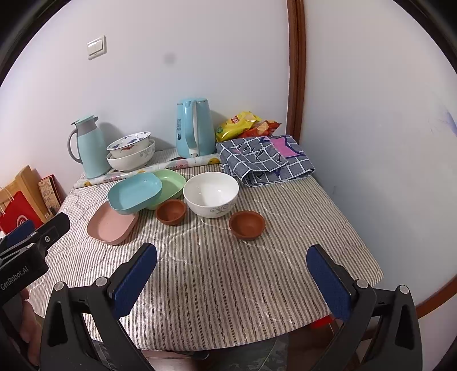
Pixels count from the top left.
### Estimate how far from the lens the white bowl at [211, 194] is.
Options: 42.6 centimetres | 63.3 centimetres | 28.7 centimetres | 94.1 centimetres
42.6 centimetres

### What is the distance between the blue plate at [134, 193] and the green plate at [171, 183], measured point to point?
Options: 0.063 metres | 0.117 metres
0.117 metres

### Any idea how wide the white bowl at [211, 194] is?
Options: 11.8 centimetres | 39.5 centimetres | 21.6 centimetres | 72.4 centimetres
11.8 centimetres

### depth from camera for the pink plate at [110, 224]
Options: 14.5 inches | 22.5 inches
14.5 inches

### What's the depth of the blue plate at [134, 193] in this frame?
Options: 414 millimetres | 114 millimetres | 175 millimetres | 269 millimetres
414 millimetres

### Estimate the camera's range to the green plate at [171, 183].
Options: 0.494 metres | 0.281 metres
0.494 metres

